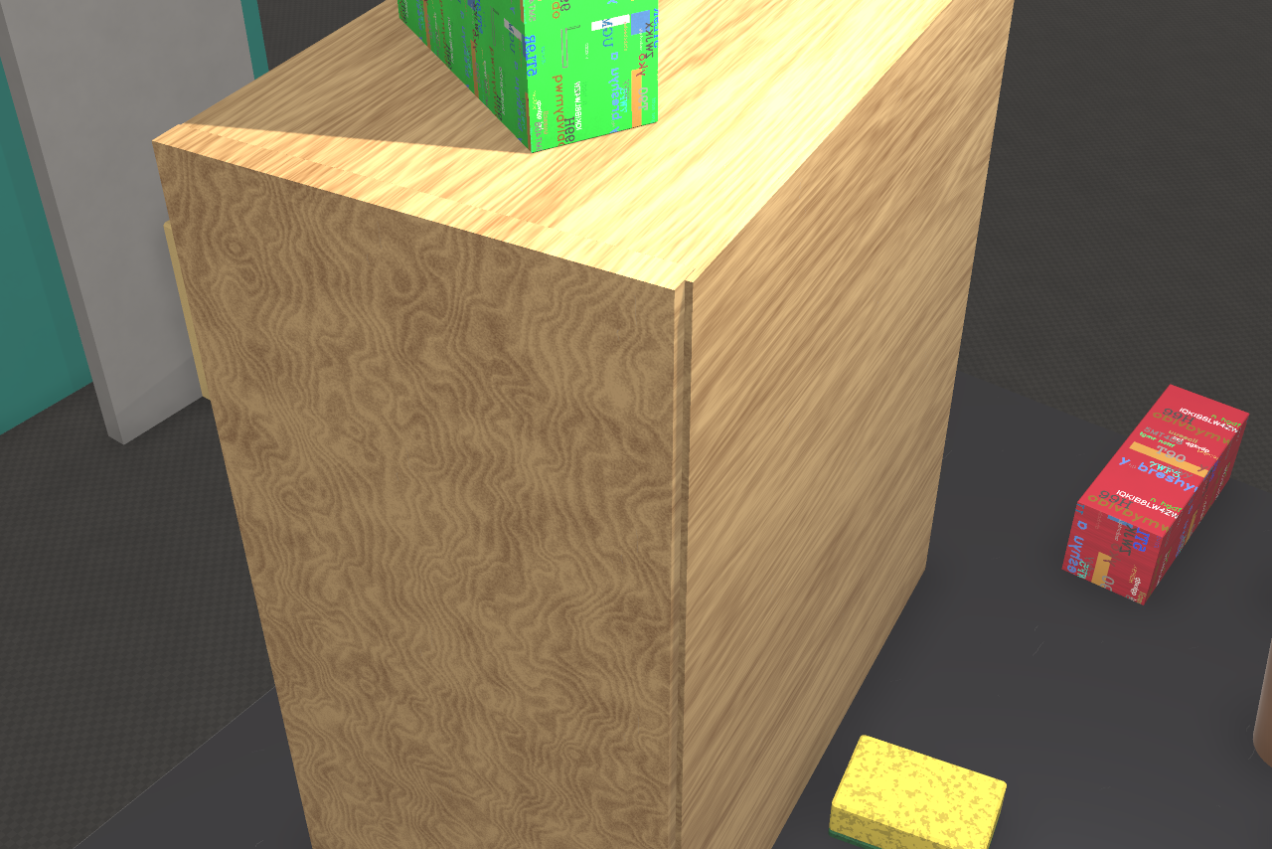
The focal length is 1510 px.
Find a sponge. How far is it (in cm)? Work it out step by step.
Location: (912, 801)
Edges: (840, 783), (993, 834)
Size in pixels = √((993 - 840)² + (834 - 783)²) = 161 px
Actual size ≈ 10.3 cm
Distance = focal length × actual size / size in pixels = 1510 × 10.3 / 161 = 96.6 cm
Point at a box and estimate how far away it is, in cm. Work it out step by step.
Location: (1154, 493)
Edges: (1110, 460), (1200, 521)
Size in pixels = √((1200 - 1110)² + (521 - 460)²) = 109 px
Actual size ≈ 9.3 cm
Distance = focal length × actual size / size in pixels = 1510 × 9.3 / 109 = 128.8 cm
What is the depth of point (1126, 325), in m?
2.559
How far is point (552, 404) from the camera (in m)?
0.650
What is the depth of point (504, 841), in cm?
87.8
